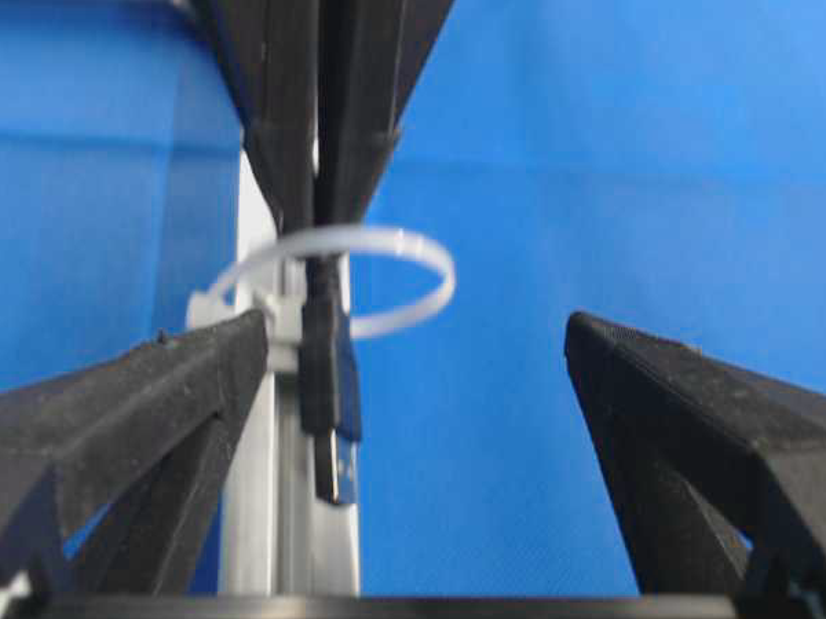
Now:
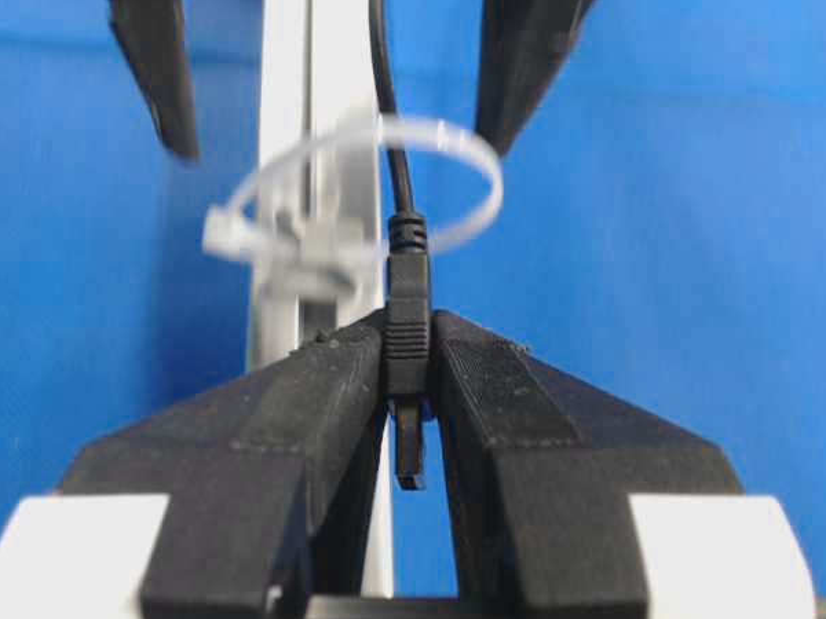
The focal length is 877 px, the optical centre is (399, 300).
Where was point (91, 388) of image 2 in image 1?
hidden
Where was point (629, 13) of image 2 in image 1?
[581, 104]
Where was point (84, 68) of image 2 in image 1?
[77, 159]
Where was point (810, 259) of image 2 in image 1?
[749, 329]
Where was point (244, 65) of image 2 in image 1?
[224, 155]
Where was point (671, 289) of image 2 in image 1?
hidden
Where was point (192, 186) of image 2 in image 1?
[175, 267]
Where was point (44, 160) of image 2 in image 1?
[39, 244]
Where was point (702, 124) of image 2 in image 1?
[648, 206]
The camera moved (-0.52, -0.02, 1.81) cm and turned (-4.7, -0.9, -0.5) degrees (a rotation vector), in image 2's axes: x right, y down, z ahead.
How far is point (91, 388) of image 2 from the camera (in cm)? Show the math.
In image 1: hidden, so can't triangulate
Depth by eye ≈ 19.6 cm
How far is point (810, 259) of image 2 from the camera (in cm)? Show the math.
In image 1: (749, 329)
Lens distortion: small
With the camera's turn undone = (749, 329) rotated by (4.7, 0.9, 0.5) degrees = (765, 260)
Shift in x = 765 - 810 = -45 px
Pixels from centre = 765 - 399 = 366 px
Depth = (focal length · move right - pixels from centre · move ahead) / shift = (877 · (-0.52) - 366 · 1.81) / (-45) = (-456.04 - 662.46) / (-45) = -1118.5 / (-45) = 24.9 cm
